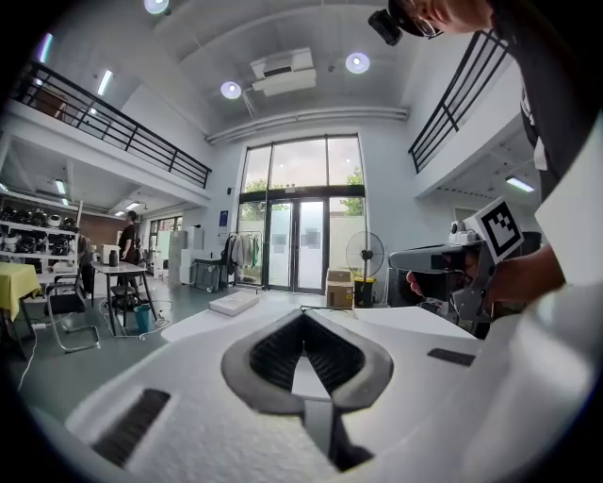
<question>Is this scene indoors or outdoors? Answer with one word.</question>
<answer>Indoors</answer>
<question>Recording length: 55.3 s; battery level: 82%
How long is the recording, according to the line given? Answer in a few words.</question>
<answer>55.3 s</answer>
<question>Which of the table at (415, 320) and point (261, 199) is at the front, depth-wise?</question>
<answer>table at (415, 320)</answer>
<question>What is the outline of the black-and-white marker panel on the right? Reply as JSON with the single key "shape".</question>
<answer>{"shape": "square"}</answer>
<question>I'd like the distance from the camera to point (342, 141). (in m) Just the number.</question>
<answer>3.69</answer>
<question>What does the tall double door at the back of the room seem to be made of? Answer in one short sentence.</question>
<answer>It seems to be made of glass panels set in a dark frame.</answer>
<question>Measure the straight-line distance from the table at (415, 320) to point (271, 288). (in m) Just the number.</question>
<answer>3.61</answer>
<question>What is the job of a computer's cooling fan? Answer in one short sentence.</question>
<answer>It moves air over hot parts to keep them from overheating.</answer>
